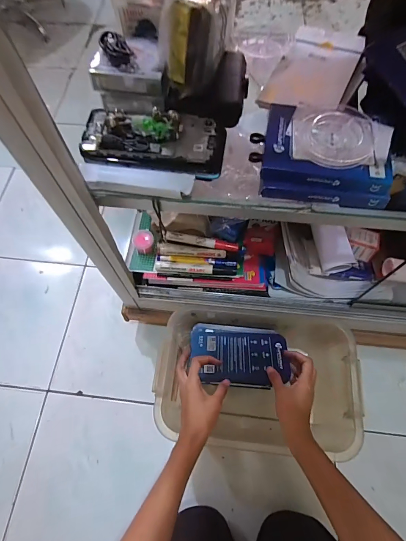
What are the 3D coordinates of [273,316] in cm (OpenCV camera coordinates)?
(13.4, 8.8, 59.1)

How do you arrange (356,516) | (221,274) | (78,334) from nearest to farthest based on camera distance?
(356,516) < (221,274) < (78,334)

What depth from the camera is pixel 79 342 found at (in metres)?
0.71

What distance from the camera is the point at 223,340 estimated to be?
553 mm

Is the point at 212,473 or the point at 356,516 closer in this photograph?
the point at 356,516

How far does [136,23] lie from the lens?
0.42 m

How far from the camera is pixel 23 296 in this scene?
75.5cm

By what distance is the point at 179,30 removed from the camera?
315mm

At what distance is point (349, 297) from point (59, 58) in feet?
4.41

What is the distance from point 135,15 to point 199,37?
0.16 meters

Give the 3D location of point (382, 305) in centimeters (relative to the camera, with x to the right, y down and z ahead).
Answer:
(31.5, 6.1, 54.5)

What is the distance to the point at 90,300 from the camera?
756 mm

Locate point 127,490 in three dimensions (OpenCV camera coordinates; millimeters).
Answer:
(-138, 406, 574)

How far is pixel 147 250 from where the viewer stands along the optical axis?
0.59 meters

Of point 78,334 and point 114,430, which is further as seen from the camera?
point 78,334

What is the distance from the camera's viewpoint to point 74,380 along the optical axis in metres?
0.68

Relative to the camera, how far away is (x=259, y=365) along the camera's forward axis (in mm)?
516

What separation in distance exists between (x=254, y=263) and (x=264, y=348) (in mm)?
155

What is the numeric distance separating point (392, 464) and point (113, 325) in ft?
2.11

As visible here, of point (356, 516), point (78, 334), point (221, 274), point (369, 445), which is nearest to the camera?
point (356, 516)

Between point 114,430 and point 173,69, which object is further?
point 114,430

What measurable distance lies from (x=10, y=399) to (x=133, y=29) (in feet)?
2.35

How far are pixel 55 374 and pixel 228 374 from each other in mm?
409
